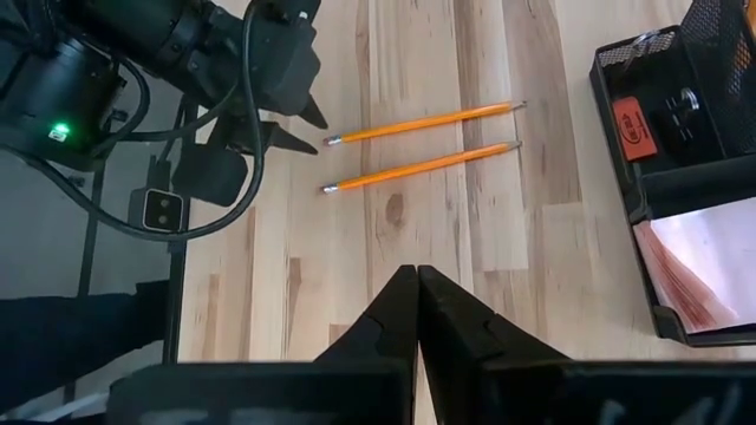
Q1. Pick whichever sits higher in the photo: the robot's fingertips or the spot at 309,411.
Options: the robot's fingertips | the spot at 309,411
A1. the robot's fingertips

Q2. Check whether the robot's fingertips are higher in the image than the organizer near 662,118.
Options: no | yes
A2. no

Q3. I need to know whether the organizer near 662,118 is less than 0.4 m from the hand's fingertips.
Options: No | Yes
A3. Yes

